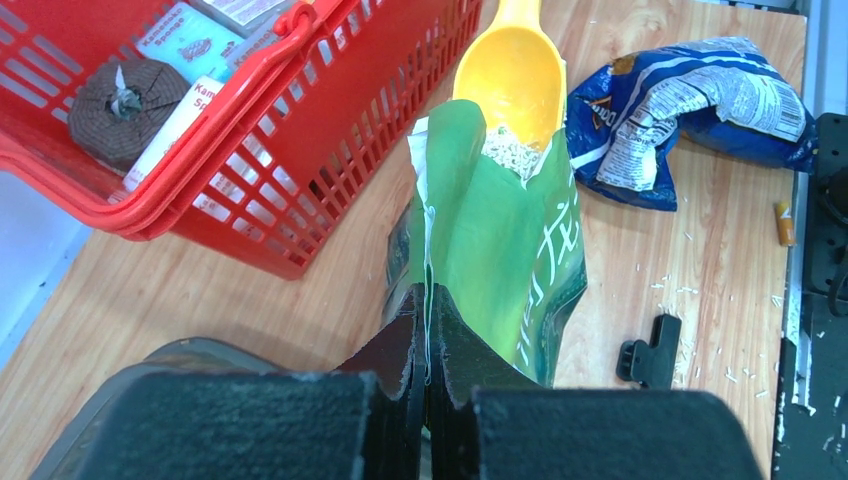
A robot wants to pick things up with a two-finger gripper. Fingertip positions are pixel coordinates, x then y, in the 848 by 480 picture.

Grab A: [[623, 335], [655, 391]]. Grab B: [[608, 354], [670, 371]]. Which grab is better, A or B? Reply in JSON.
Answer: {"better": "A", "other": "slips"}

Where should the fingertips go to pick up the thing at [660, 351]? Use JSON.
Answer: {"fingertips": [[639, 306], [659, 402]]}

